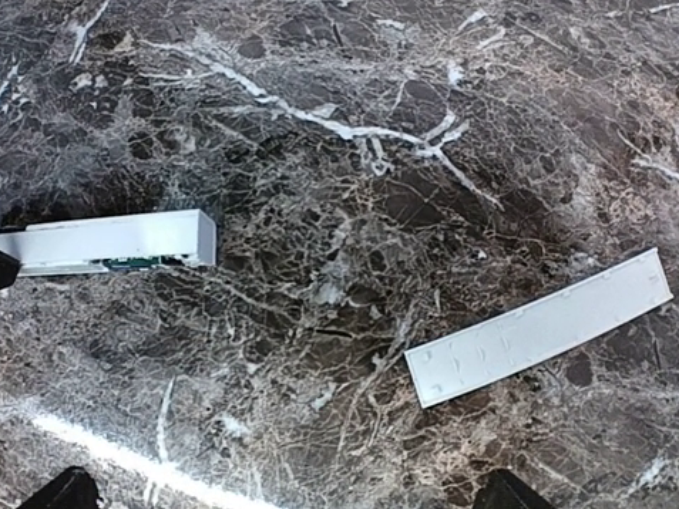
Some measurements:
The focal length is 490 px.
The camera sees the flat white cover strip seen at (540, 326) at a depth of 23 centimetres.
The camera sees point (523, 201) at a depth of 24 centimetres.
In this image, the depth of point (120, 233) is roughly 21 centimetres.
